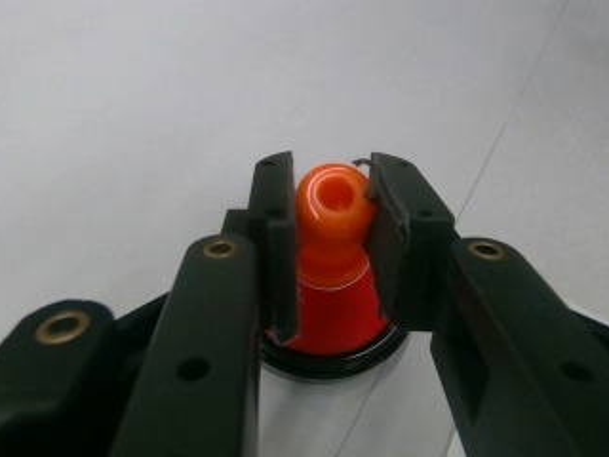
What distance separates point (425, 339) from the camera? A rough figure will do. Say it as you would aloud. Fourteen centimetres.
What's the depth to point (347, 252)? A rough figure will do. Say it as you would aloud. Ten centimetres.
Need to know the nearer one: point (168, 160) or point (505, 96). Point (168, 160).
Give me the depth of point (155, 21). A rough figure will do. Say it as you would aloud. Twenty-one centimetres.
What distance separates point (471, 176) from the camera? A rough figure will do. Say it as you would aloud. Eighteen centimetres.
Camera-to-point (381, 364) range? A rough figure will do. Say it as you would aloud. Fourteen centimetres.
Any idea how far point (381, 364) is from point (168, 160)? A rough figure will do. Say it as you would aloud. Eleven centimetres.
